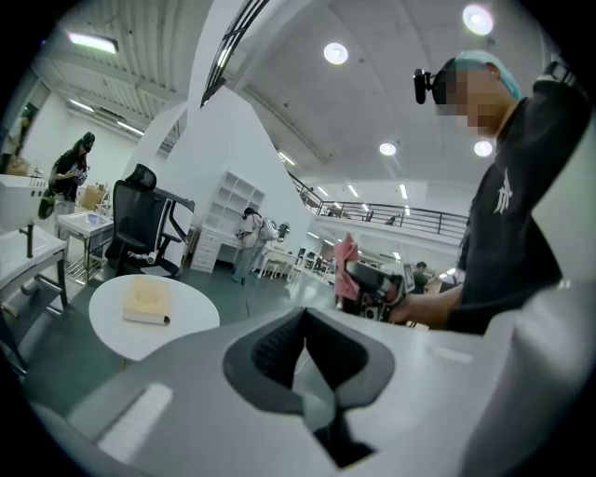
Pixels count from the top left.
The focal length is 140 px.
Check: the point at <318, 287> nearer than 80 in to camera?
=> No.
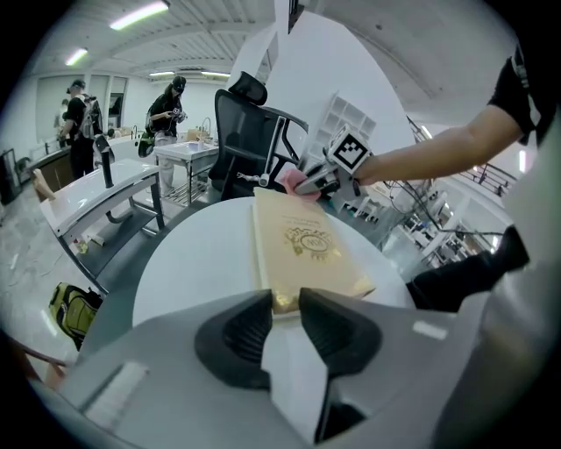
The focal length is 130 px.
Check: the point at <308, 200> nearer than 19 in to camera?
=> Yes.
